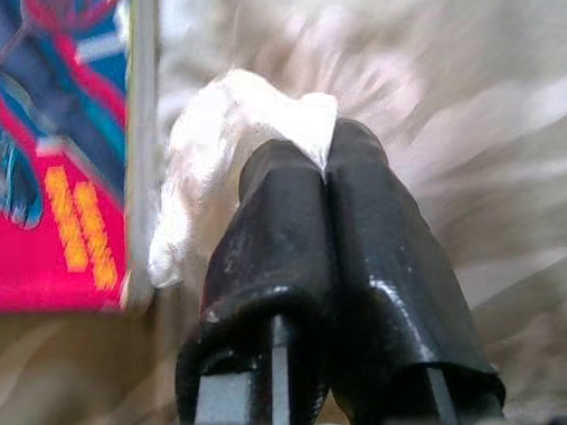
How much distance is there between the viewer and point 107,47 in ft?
0.407

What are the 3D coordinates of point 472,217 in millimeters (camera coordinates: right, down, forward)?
(44, 1, 103)

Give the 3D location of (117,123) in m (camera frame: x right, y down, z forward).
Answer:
(-0.045, -0.024, 0.122)

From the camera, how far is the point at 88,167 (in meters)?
0.125

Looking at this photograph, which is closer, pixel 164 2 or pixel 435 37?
pixel 435 37

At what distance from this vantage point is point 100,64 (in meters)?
0.125

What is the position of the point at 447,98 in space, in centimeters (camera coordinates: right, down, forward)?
(3.9, -2.7, 10.3)

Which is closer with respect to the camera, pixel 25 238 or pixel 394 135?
pixel 394 135

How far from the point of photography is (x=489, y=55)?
0.100 m

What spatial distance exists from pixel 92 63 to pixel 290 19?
5.6 cm

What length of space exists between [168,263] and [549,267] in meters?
0.096

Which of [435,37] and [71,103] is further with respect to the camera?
[71,103]

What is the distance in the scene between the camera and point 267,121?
0.330ft

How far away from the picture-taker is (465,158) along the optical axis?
0.101 m

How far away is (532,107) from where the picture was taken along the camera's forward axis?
0.323 ft

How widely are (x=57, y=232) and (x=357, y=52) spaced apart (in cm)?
9.6

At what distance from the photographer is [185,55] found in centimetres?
12.4

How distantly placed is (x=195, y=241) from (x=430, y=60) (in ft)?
0.247

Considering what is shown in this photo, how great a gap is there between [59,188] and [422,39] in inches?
4.13

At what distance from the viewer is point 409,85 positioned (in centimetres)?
10.5

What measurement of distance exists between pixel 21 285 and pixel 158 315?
1.60 inches
